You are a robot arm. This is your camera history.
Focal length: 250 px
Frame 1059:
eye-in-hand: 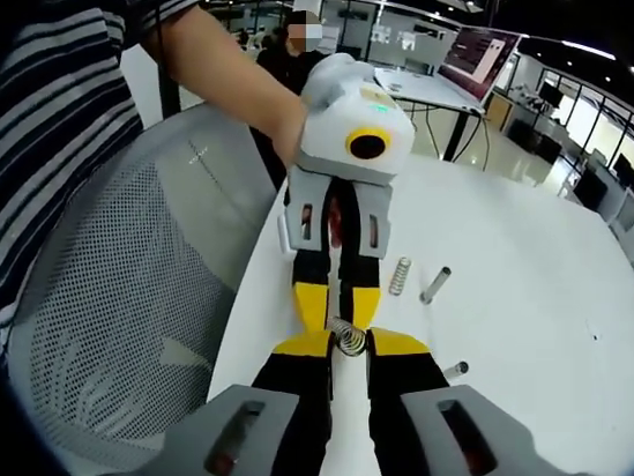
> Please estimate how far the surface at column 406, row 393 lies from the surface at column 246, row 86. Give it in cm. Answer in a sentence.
The real-world distance between the surface at column 406, row 393 and the surface at column 246, row 86 is approximately 26cm.
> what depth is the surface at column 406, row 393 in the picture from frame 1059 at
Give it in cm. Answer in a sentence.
The depth of the surface at column 406, row 393 in the picture from frame 1059 is 6cm.
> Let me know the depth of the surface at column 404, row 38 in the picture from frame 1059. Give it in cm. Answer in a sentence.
From the lens, the surface at column 404, row 38 in the picture from frame 1059 is about 345cm away.
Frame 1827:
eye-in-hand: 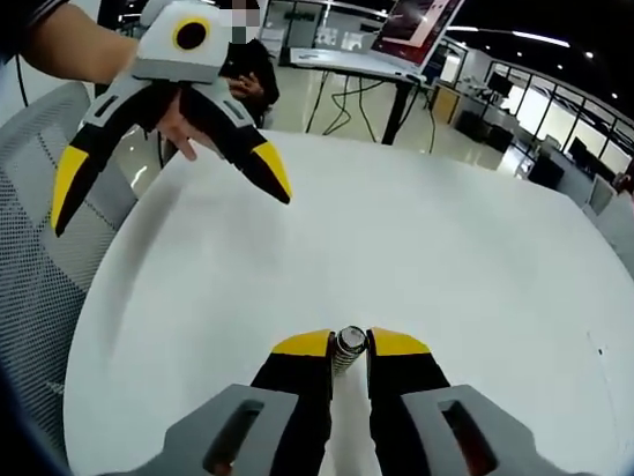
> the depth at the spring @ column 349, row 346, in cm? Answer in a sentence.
The range from the camera to the spring @ column 349, row 346 is 11cm.
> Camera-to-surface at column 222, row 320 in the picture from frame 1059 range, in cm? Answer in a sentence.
The depth of the surface at column 222, row 320 in the picture from frame 1059 is 27cm.
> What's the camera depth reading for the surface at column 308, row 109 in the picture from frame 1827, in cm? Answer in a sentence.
The camera sees the surface at column 308, row 109 in the picture from frame 1827 at a depth of 274cm.
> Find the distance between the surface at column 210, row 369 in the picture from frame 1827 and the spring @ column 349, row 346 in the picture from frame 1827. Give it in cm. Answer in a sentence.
A string stretched from the surface at column 210, row 369 in the picture from frame 1827 to the spring @ column 349, row 346 in the picture from frame 1827 would measure 9cm.
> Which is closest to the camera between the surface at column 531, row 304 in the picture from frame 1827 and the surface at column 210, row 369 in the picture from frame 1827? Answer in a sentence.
Of the surface at column 531, row 304 in the picture from frame 1827 and the surface at column 210, row 369 in the picture from frame 1827, the shallower in depth is the surface at column 210, row 369 in the picture from frame 1827.
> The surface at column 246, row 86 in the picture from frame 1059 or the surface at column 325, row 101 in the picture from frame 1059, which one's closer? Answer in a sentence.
Of the surface at column 325, row 101 in the picture from frame 1059 and the surface at column 246, row 86 in the picture from frame 1059, the camera is closer to the surface at column 325, row 101 in the picture from frame 1059.
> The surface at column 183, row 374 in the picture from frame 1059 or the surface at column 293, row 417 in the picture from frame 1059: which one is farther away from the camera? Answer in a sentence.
Checking the surface at column 183, row 374 in the picture from frame 1059 against the surface at column 293, row 417 in the picture from frame 1059, the farther from the camera turns out to be the surface at column 183, row 374 in the picture from frame 1059.
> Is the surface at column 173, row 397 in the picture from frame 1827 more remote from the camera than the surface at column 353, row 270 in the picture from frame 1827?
no
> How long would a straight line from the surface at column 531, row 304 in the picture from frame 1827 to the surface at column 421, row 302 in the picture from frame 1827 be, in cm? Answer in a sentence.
The actual distance between the surface at column 531, row 304 in the picture from frame 1827 and the surface at column 421, row 302 in the picture from frame 1827 is close to 16cm.
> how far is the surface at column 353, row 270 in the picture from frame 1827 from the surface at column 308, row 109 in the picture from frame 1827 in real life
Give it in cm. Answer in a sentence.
The segment joining the surface at column 308, row 109 in the picture from frame 1827 and the surface at column 353, row 270 in the picture from frame 1827 has a length of 300cm.
